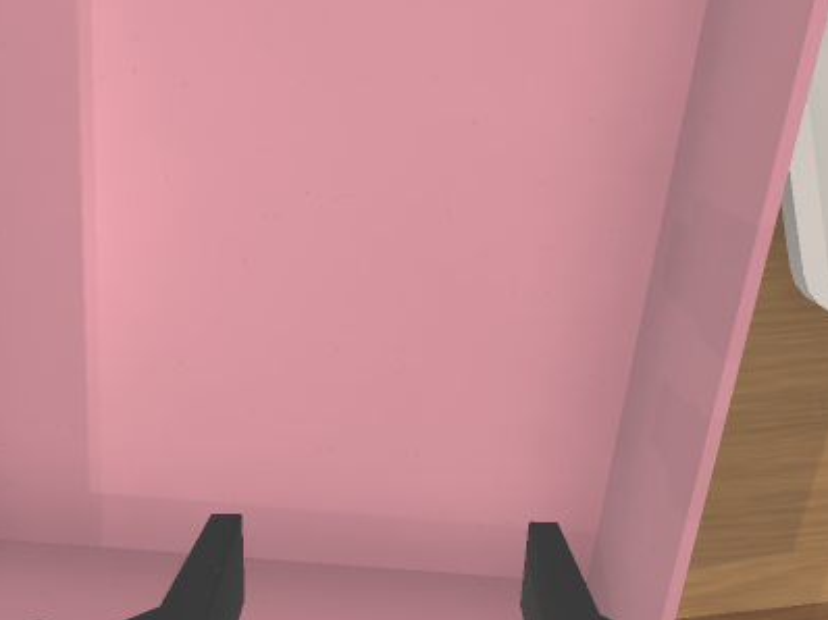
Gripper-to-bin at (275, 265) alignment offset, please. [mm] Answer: Translate 35 mm left and 23 mm up.
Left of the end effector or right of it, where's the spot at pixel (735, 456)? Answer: Right, no doubt.
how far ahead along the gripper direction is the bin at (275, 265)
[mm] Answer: The bin at (275, 265) is 129 mm ahead.
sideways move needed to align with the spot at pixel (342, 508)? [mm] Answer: Approximately 19 mm left.
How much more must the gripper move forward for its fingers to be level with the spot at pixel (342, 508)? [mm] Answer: About 128 mm, forward only.
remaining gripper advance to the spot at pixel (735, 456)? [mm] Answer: The spot at pixel (735, 456): 132 mm.
